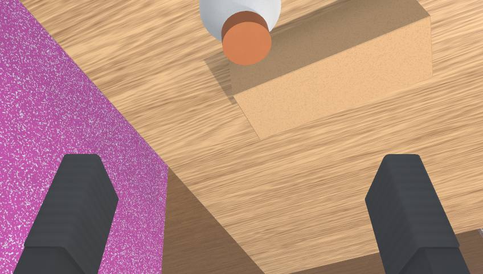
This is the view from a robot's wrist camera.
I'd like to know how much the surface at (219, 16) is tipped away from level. 62 deg
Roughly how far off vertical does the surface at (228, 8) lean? 28 deg
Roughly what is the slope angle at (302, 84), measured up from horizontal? 0 deg
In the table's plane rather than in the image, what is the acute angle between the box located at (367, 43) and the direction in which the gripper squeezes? 24 deg
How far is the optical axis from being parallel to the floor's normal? 47 deg
